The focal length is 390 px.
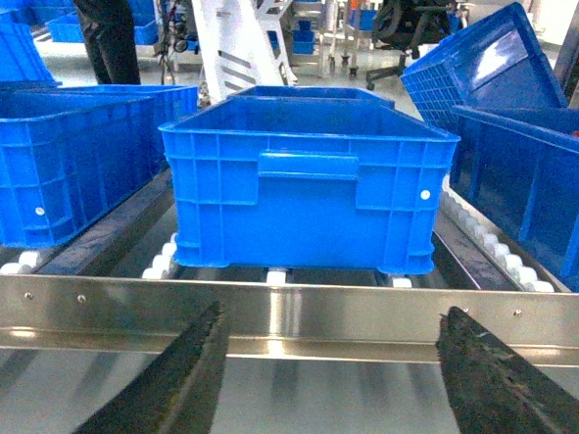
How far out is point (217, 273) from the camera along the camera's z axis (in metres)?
0.48

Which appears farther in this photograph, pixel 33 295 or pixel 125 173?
pixel 125 173

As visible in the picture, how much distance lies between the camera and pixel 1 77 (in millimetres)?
1025

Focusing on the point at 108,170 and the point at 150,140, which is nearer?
the point at 108,170

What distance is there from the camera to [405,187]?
0.43 metres

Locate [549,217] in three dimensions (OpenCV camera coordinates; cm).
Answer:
(33.9, 0.1, 50.4)

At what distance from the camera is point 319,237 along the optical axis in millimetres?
452

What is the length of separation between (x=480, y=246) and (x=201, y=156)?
1.463ft

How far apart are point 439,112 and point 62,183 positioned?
0.83 meters

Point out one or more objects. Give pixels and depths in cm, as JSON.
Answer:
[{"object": "blue crate", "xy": [303, 184], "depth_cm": 42.3}]

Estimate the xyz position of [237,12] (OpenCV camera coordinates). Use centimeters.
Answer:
(-22.3, -87.9, 171.1)

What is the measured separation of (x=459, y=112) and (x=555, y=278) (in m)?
0.39

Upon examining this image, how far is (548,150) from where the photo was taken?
1.624 feet

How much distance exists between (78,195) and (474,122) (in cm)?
67.8

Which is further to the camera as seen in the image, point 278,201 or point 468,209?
point 468,209

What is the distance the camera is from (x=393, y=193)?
0.43m

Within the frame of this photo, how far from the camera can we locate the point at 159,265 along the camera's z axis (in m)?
0.47

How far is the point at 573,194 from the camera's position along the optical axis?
0.45 meters
